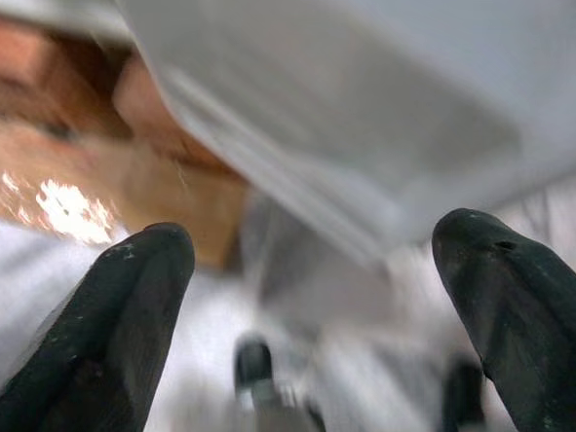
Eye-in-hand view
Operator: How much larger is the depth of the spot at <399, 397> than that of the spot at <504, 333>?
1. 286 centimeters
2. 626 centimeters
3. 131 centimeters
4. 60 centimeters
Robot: 4
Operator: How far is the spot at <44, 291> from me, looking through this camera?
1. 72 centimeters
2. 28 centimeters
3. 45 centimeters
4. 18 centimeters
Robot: 1
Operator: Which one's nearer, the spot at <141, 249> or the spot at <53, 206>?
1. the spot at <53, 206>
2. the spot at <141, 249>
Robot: 2
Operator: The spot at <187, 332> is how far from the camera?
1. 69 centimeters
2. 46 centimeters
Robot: 1
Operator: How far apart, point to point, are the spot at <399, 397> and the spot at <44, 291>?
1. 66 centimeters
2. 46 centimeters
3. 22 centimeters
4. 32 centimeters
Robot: 1
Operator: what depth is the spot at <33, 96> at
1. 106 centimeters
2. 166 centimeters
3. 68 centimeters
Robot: 3
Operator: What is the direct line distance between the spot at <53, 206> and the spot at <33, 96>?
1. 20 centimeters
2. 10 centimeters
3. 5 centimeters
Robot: 1
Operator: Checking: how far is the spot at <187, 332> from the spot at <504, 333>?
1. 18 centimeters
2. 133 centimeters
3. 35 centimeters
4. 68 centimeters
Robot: 4
